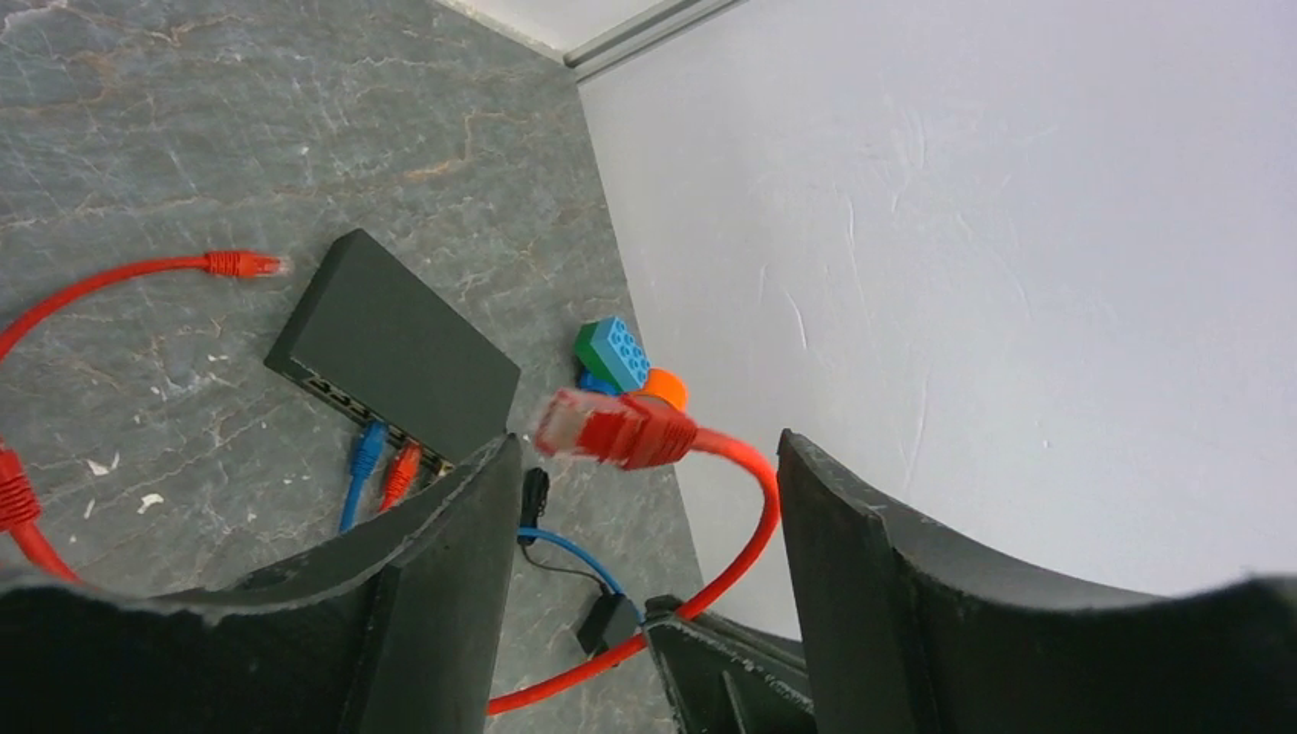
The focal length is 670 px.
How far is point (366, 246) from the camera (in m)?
0.408
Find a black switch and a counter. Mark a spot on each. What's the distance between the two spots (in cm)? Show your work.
Black switch: pixel (398, 344), depth ≈ 41.4 cm
Counter: pixel (155, 184), depth ≈ 33.2 cm
Difference in the image plane ≈ 12.1 cm
Depth difference = 41.4 − 33.2 = 8.2 cm
Straight-line distance = √(difference in the image plane² + depth difference²) = √(12.1² + 8.2²) = 14.6 cm
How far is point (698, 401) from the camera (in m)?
0.782
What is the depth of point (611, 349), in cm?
58.0
